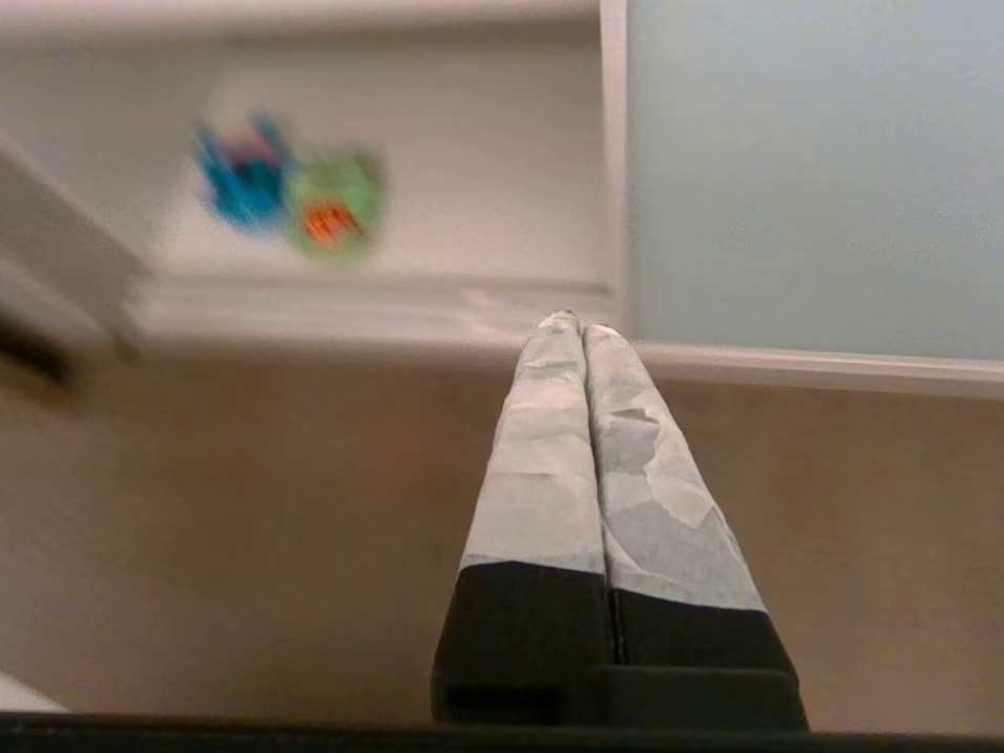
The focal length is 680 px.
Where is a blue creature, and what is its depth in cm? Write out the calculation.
Pixel: (248, 163)
Edges: (210, 185), (295, 165)
Span in the image = sqrt((295 - 210)^2 + (185 - 165)^2) = 87 px
True span: about 13.0 cm
Distance = focal length * true span / span in the image = 680 * 13.0 / 87 = 101.6 cm
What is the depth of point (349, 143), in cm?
109.9
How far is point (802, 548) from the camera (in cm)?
87.7
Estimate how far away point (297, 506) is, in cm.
98.1
